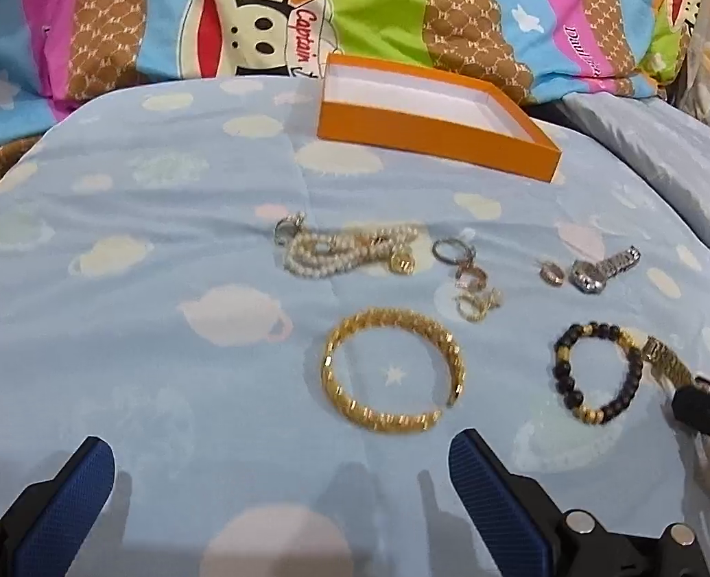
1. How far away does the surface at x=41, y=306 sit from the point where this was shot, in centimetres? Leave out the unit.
15.7
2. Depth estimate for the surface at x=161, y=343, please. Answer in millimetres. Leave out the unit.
156
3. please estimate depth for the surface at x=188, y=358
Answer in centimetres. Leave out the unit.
15.4
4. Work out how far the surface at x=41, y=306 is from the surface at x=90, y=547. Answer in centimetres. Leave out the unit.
11.7
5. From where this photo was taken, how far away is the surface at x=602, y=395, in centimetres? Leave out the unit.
17.2
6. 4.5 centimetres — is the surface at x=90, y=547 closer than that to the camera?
No.
